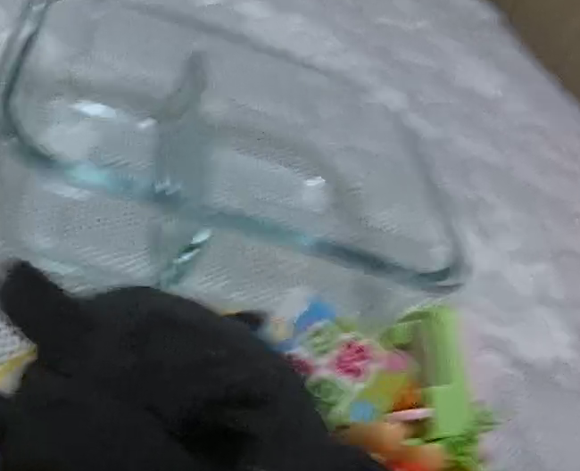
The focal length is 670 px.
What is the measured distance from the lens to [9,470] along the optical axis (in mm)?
128

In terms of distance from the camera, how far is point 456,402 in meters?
0.205

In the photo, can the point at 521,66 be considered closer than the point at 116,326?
No

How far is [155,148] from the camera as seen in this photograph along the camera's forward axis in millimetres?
305

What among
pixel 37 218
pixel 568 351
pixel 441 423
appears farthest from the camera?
pixel 568 351

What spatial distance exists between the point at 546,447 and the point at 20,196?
0.892 feet

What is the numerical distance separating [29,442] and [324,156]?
0.277m

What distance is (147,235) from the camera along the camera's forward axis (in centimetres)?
25.7

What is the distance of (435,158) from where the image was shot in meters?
0.469

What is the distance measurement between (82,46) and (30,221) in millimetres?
143

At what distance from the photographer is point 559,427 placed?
326 millimetres

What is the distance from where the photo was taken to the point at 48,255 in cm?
22.9

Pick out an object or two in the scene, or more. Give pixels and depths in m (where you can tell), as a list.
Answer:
- glass dish (219, 148)
- printed card (352, 368): 0.211 m

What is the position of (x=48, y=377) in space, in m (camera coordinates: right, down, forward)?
(-0.053, 0.031, 0.137)

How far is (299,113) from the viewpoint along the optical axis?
15.79 inches

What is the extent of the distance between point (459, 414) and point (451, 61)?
0.542 m

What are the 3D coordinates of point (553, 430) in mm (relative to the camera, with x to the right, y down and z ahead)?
(141, 97, 320)

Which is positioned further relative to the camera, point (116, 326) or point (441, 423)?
point (441, 423)
